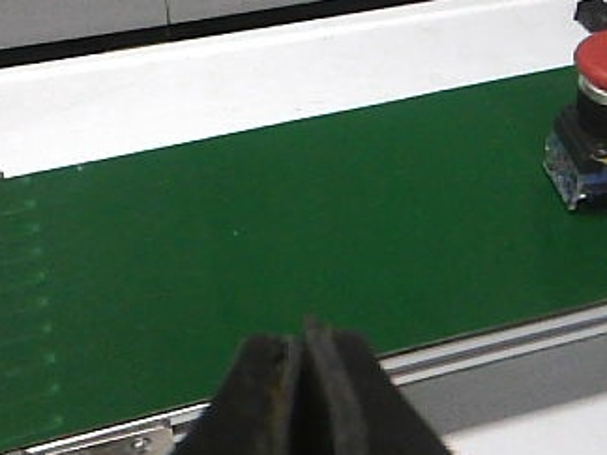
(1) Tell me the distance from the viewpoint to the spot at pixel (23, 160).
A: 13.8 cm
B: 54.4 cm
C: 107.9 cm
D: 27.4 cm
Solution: B
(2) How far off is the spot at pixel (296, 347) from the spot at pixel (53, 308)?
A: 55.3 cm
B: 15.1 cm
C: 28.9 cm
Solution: C
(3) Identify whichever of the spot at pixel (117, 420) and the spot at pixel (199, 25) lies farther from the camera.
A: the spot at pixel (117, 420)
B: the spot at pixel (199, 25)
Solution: B
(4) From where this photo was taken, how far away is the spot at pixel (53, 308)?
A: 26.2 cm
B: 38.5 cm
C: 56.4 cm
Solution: B
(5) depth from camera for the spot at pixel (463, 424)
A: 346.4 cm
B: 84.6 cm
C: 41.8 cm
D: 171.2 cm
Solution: C
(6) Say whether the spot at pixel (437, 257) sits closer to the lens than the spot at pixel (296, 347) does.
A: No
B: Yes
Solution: A
